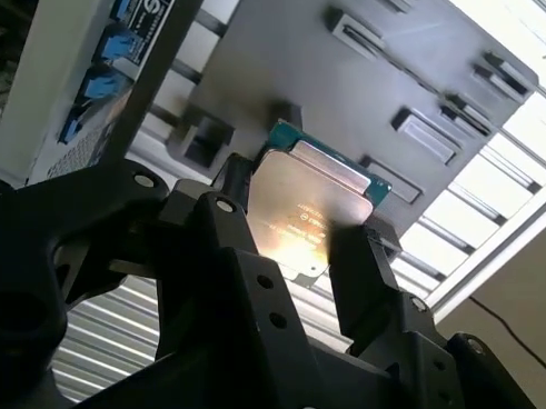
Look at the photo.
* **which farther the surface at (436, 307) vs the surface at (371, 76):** The surface at (436, 307).
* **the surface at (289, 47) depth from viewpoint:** 32.2 centimetres.
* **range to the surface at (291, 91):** 33.7 centimetres.
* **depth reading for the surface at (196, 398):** 6.7 centimetres.
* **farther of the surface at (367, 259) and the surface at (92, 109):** The surface at (92, 109).
